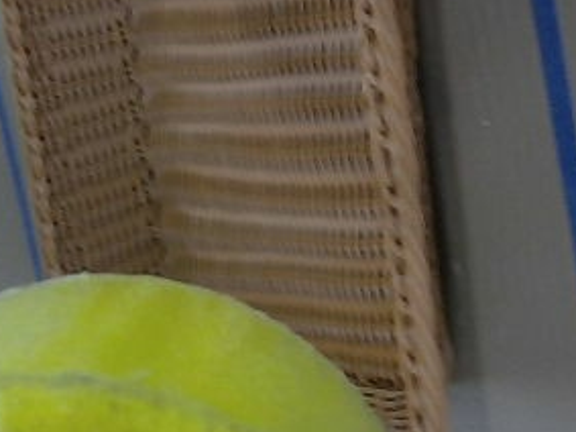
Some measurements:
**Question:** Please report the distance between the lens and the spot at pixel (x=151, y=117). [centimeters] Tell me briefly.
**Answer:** That's 52.2 cm.

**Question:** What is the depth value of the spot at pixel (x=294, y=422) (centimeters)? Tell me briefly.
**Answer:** The depth is 11.7 cm.

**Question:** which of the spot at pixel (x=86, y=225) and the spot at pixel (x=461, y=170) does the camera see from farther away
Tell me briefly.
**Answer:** I'd go with the spot at pixel (x=86, y=225).

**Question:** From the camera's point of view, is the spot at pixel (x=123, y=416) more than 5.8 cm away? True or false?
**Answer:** true

